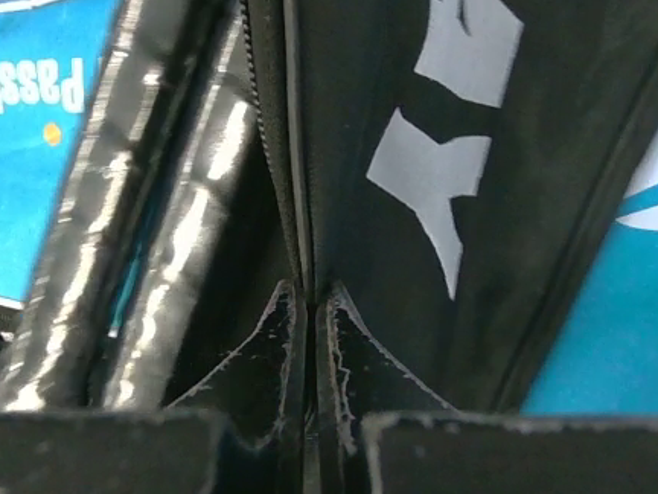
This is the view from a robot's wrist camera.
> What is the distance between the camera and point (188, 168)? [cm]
16.6 cm
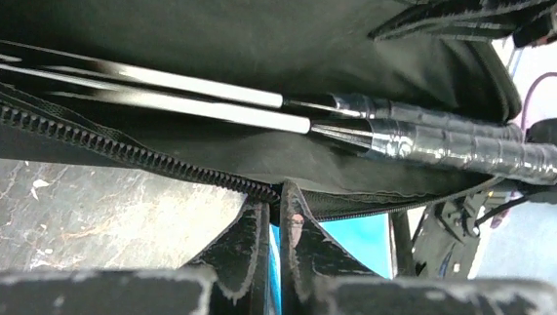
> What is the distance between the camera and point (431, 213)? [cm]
50.1 cm
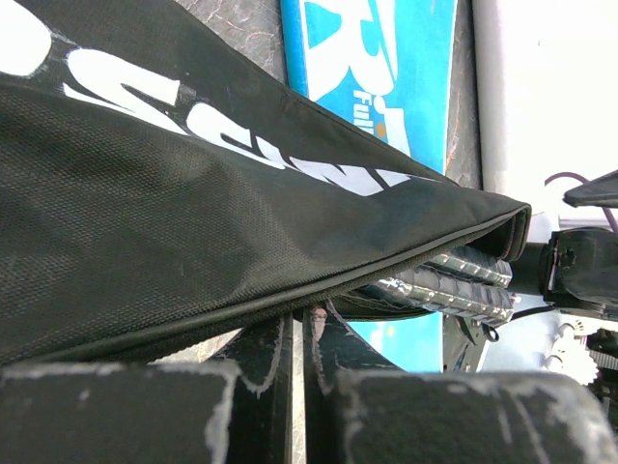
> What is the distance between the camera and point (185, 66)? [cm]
18.3 cm
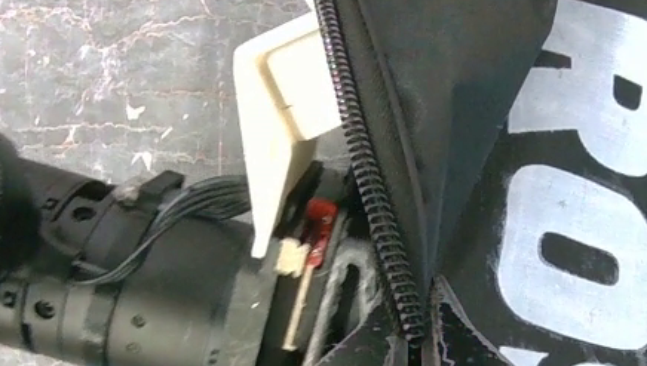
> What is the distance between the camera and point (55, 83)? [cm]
36.4 cm
